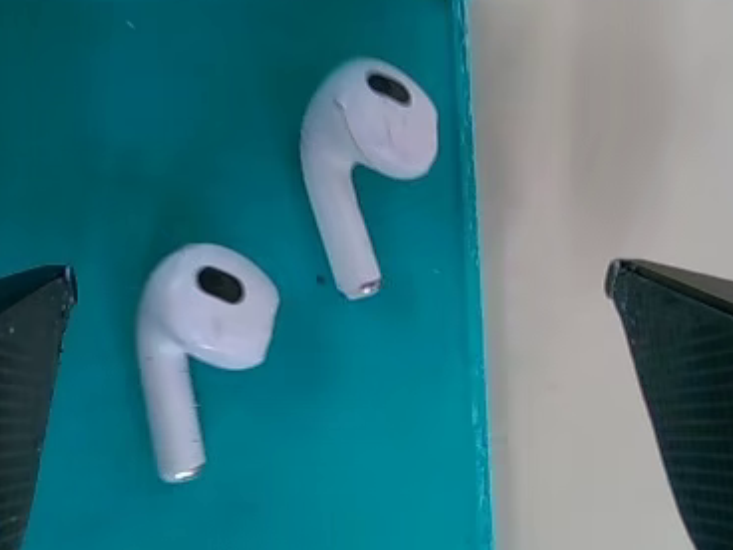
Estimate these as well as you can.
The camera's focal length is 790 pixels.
When point column 684, row 493 and point column 560, row 0 are compared by camera distance, the farther is point column 560, row 0.
By my estimate, point column 646, row 28 is 14.8 cm from the camera.
The real-world distance between point column 413, row 158 and point column 646, row 28 is approximately 5.8 cm.
Looking through the camera, point column 16, row 305 is about 8.0 cm away.
